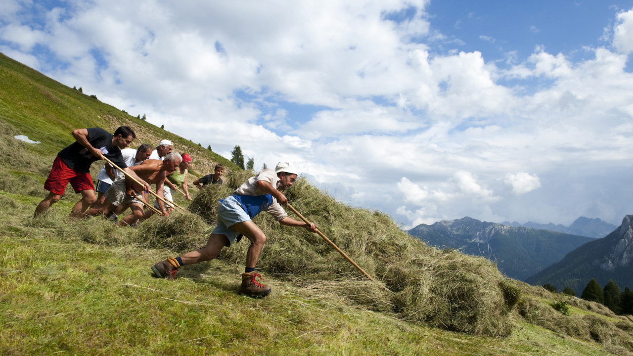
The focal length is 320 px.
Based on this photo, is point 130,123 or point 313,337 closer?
point 313,337

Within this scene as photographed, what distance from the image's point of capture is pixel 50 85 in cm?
3466

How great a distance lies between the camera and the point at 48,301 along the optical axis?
8.20 ft

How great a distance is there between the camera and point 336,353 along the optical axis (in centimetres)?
259

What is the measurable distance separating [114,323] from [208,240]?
4.74 ft

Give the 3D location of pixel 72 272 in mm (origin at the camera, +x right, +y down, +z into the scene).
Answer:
(-2334, 906, 3023)

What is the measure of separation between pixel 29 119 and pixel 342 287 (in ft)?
87.7

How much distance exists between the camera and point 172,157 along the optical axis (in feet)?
18.2

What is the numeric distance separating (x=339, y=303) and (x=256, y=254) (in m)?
1.15

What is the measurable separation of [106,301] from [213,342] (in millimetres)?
1024

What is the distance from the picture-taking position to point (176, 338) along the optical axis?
7.91 ft

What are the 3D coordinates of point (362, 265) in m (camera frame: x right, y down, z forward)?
(0.71, 1.34, 4.84)

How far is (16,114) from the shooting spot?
20.5 metres

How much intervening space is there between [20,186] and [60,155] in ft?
18.8

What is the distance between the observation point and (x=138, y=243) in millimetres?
4836

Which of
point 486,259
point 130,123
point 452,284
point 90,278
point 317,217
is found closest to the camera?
point 90,278

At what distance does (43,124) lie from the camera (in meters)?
22.6

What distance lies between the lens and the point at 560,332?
5.57 m

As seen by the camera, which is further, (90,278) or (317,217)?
(317,217)

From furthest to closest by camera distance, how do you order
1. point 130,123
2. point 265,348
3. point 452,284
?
point 130,123
point 452,284
point 265,348

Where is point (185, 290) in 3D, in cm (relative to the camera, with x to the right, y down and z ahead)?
(-135, 116, 327)

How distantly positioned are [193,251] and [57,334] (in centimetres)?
163
